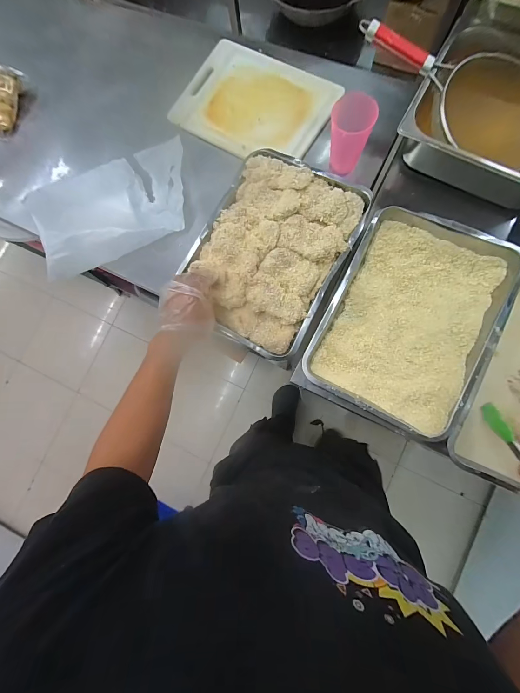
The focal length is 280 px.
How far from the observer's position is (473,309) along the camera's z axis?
0.535m

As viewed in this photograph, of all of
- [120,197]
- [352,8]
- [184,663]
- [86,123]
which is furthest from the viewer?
[352,8]

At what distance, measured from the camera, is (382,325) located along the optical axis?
0.550 metres

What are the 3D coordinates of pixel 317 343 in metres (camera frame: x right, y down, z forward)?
(0.112, -0.007, 0.557)

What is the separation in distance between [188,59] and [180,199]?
496 mm

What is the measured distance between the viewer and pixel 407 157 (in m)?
0.590

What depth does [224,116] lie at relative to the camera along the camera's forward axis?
0.653m

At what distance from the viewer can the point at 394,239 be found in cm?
57.1

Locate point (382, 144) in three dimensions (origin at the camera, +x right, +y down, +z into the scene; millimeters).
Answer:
(264, -436, 616)

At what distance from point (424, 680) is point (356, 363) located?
0.394 metres

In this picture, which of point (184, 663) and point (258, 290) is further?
point (258, 290)

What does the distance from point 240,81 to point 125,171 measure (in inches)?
13.32

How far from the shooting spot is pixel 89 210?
25.13 inches

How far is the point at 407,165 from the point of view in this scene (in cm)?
59.4

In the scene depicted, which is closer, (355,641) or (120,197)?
(355,641)

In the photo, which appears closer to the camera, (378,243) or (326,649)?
(326,649)

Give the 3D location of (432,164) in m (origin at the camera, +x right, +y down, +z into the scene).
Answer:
(0.350, -0.369, 0.578)

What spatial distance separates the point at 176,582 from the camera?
29.2 cm

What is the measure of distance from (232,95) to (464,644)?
0.966m

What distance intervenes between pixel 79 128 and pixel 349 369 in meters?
0.962

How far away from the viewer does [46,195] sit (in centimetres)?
59.8

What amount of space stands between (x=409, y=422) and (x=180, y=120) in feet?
2.696

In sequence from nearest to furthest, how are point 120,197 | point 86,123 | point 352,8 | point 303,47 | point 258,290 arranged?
1. point 258,290
2. point 120,197
3. point 86,123
4. point 352,8
5. point 303,47
